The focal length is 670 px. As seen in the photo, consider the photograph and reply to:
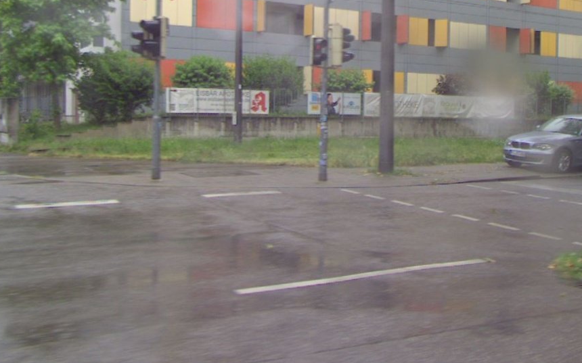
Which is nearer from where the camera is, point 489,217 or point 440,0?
point 489,217

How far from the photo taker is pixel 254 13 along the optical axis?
29.5m

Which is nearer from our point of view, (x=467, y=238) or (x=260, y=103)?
(x=467, y=238)

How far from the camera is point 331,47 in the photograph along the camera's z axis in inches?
529

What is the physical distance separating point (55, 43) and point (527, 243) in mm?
18075

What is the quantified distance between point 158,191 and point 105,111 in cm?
1443

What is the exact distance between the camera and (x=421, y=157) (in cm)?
1819

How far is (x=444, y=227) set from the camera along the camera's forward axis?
29.6 feet

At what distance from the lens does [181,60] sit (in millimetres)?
24554

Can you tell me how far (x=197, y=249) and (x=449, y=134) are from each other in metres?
11.8

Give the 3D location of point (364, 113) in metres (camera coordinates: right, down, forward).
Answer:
(3.02, -2.70, 27.19)

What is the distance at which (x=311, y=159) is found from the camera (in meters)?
17.2

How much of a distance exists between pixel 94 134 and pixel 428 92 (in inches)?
570

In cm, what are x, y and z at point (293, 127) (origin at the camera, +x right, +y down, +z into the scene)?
(9, -202, 2563)

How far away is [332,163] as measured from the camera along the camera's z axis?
16.3 metres

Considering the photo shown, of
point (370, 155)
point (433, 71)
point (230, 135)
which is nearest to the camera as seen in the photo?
point (370, 155)

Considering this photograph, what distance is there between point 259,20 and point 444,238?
2265 centimetres

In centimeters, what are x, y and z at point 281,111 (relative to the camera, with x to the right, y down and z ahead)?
(-36, -255, 2529)

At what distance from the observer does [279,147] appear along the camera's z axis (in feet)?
71.0

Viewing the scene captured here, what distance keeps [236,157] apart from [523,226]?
11.0 meters

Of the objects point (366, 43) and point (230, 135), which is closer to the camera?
point (230, 135)

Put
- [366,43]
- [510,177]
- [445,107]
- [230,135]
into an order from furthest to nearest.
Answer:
[366,43], [445,107], [230,135], [510,177]

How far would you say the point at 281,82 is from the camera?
2678 cm
